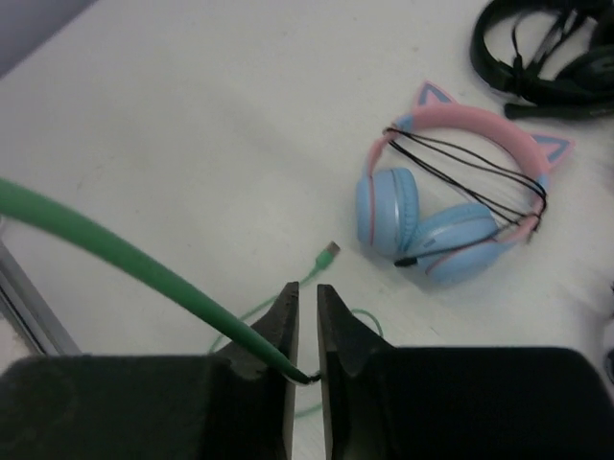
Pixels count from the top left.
The side-to-side move that centers the gripper on the green plug located at (x=331, y=251) is 24 mm right.
Ignoring sideways offset, the green plug located at (x=331, y=251) is ahead of the fingertips along the gripper's axis by 173 mm.
